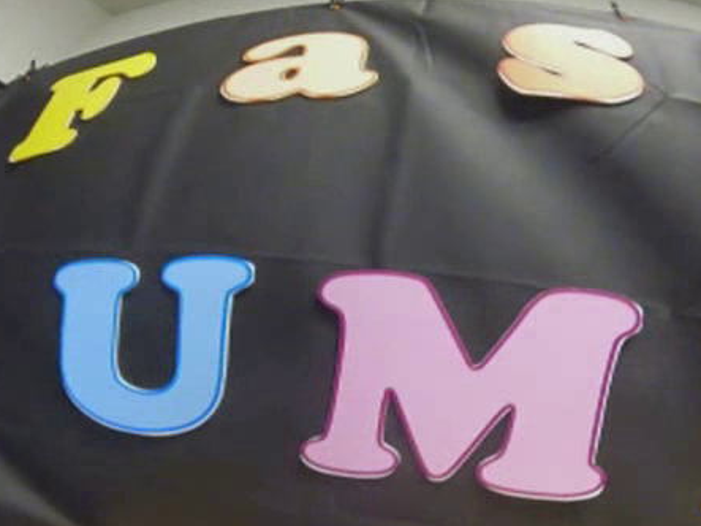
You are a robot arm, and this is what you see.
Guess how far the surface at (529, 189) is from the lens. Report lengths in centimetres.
That's 55.8 centimetres.
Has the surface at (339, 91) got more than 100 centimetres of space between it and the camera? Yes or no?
no
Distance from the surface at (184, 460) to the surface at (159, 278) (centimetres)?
It comes to 29.8 centimetres.
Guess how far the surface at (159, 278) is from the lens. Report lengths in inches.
Its depth is about 25.7 inches.
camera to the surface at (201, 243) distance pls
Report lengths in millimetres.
That's 646 millimetres.
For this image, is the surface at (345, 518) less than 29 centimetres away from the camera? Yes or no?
no
